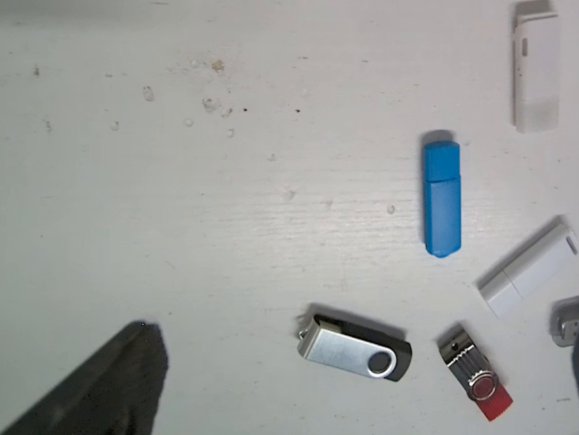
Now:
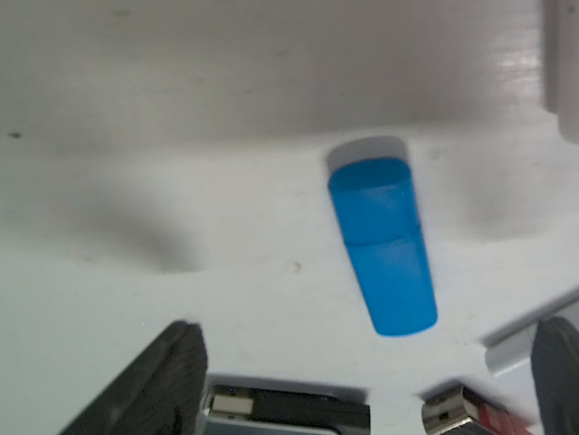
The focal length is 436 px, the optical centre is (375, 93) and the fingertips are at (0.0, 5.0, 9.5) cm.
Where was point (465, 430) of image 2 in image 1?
[468, 359]
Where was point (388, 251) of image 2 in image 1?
[446, 188]
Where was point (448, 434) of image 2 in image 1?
[458, 363]
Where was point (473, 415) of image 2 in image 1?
[472, 347]
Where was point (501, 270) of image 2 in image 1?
[489, 226]
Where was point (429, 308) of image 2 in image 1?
[457, 235]
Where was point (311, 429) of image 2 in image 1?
[378, 346]
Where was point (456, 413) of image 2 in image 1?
[463, 345]
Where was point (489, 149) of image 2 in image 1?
[487, 142]
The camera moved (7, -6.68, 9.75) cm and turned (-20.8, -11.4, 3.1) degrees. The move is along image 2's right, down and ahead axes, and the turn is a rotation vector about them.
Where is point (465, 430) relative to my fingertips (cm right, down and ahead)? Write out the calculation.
Match in image 1: (468, 359)
Lens distortion: small
With the camera's turn undone = (468, 359) rotated by (20.8, 11.4, -3.1) degrees = (554, 177)
Parallax in y = 177 − 430 = -253 px
Pixels from centre = 177 − 93 = 84 px
Depth = (focal length × move down − pixels from centre × move ahead) / parallax = (436 × (-6.68) − 84 × 9.75) / (-253) = (-2912.48 − 819) / (-253) = -3731.48 / (-253) = 14.7 cm
Right of the camera ≈ 3.1 cm
Down from the camera ≈ 10.6 cm
From the fingertips = (right, down, depth) − fingertips = (3.1, 10.6, 14.7) − (0.0, 5.0, 9.5) = (3.1, 5.6, 5.2) cm
If I closed now, would that point be between the fingertips? no
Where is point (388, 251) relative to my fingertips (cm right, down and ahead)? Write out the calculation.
Match in image 1: (446, 188)
Lens distortion: small
With the camera's turn undone = (446, 188) rotated by (20.8, 11.4, -3.1) degrees = (540, 21)
Parallax in y = 21 − 251 = -230 px
Pixels from centre = 21 − 93 = -72 px
Depth = (focal length × move down − pixels from centre × move ahead) / parallax = (436 × (-6.68) − (-72) × 9.75) / (-230) = (-2912.48 − (-702)) / (-230) = -2210.48 / (-230) = 9.6 cm
Right of the camera ≈ 0.3 cm
Down from the camera ≈ 3.3 cm
From the fingertips = (right, down, depth) − fingertips = (0.3, 3.3, 9.6) − (0.0, 5.0, 9.5) = (0.3, -1.7, 0.1) cm
If I closed now, would that point be between the fingertips? maybe
